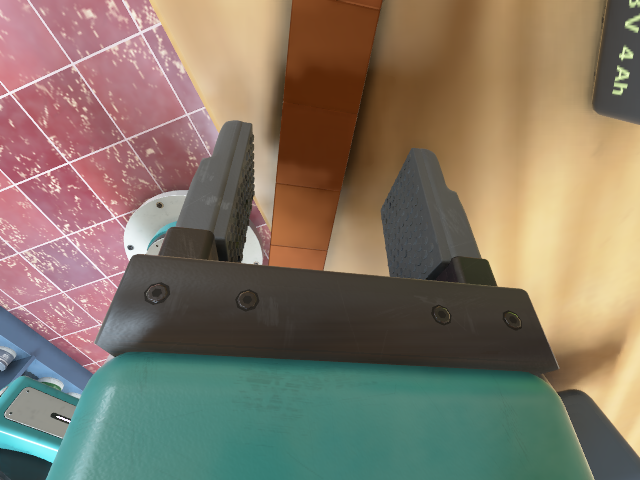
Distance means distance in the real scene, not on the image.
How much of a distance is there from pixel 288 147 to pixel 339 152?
2.6 cm

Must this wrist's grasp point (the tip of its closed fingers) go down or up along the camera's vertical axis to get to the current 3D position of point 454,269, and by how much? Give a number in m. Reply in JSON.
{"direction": "down", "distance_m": 0.037}

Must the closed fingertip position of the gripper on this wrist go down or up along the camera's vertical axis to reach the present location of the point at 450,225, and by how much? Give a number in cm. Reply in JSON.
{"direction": "down", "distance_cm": 2.4}

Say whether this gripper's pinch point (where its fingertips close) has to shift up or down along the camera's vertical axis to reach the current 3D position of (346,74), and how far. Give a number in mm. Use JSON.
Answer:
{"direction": "up", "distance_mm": 45}

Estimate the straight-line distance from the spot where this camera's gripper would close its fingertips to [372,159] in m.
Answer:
0.05

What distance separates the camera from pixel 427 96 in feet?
0.49

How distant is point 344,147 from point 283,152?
0.100 feet

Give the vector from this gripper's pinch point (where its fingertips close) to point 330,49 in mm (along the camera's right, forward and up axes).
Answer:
(2, 0, 52)

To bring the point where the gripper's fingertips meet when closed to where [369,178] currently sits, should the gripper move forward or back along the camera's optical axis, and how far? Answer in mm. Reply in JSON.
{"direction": "forward", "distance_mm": 44}

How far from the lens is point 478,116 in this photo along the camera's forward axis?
0.16 metres

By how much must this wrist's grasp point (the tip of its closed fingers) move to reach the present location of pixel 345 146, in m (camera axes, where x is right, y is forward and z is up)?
(0.010, 0.023, 0.018)

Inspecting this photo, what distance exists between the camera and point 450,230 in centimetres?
9.3

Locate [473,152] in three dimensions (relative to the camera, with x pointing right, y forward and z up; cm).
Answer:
(8.5, 16.7, 4.8)

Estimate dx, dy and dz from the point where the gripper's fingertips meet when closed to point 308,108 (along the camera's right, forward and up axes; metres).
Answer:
(-0.008, 0.012, 0.032)

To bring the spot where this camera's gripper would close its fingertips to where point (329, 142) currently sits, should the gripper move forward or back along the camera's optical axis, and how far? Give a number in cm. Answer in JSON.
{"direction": "forward", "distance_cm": 2.1}

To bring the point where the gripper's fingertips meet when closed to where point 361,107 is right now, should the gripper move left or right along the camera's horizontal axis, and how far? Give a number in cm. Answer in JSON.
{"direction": "right", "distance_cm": 1.8}

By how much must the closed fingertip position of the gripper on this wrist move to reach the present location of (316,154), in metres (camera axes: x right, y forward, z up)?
(-0.004, 0.024, 0.015)

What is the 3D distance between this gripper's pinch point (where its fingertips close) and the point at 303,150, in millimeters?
30

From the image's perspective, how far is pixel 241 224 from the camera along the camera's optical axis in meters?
0.10

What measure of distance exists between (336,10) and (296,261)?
12.7 cm
